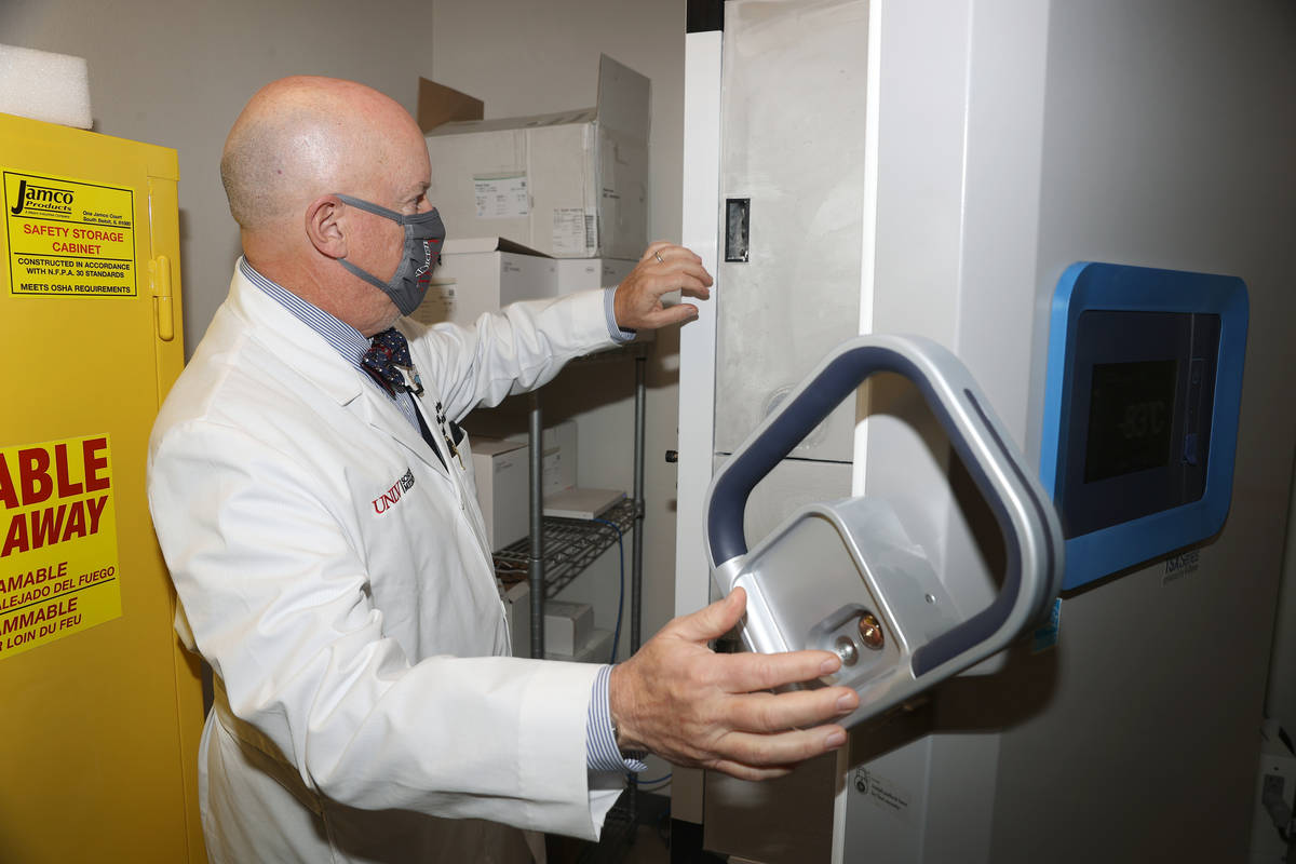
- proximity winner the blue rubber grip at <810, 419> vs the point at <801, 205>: The blue rubber grip at <810, 419>.
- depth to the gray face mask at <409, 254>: 102 centimeters.
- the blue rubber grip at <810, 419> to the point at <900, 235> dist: 13 centimeters.
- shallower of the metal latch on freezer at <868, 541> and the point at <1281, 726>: The metal latch on freezer at <868, 541>.
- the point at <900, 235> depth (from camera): 63 centimeters.
